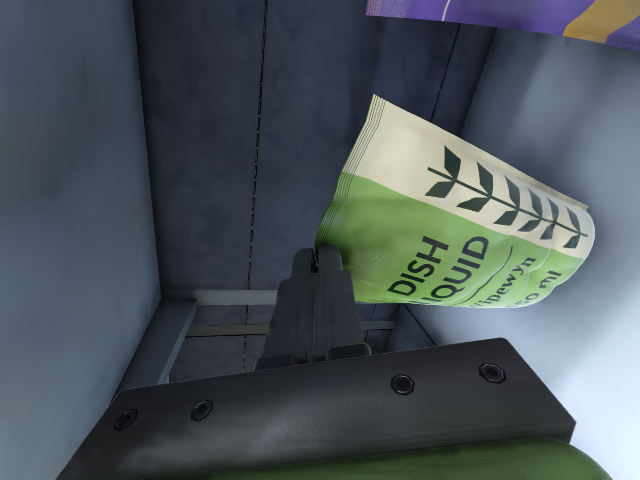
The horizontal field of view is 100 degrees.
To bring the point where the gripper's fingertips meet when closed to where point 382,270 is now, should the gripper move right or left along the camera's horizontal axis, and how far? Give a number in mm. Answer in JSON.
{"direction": "right", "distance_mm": 37}

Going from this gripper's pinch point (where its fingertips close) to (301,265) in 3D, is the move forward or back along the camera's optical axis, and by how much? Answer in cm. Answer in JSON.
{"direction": "back", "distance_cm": 2.3}

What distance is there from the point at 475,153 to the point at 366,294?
0.333 ft

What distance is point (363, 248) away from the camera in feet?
0.505

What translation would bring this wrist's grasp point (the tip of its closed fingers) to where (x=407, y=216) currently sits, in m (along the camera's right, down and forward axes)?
(0.045, -0.028, -0.012)

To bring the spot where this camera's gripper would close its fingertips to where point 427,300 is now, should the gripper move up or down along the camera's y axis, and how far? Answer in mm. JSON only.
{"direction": "down", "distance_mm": 23}

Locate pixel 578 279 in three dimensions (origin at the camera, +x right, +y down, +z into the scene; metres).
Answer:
(0.192, 0.029, 0.200)

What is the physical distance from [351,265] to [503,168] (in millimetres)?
96

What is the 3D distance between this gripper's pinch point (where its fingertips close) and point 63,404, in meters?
0.167

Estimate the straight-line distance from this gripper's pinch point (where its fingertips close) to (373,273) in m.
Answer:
0.033

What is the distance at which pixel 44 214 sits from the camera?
0.435 ft

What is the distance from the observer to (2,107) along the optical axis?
4.23 inches

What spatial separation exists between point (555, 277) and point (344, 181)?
164mm

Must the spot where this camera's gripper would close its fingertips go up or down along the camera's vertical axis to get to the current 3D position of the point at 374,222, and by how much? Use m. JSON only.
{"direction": "up", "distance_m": 0.025}

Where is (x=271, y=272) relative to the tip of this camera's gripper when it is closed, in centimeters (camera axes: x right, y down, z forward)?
(-6.3, 2.6, 19.5)

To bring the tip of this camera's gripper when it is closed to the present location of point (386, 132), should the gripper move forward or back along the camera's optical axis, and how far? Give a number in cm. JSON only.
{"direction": "back", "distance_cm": 3.4}

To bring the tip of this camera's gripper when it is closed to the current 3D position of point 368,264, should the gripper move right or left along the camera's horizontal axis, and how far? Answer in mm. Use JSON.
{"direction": "right", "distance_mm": 28}

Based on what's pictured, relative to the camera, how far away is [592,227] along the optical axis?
0.178m

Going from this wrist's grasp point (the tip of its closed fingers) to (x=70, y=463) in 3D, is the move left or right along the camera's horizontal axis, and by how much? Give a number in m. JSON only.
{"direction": "left", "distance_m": 0.050}

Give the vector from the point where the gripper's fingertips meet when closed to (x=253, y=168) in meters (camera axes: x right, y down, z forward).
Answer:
(-0.071, -0.092, 0.135)
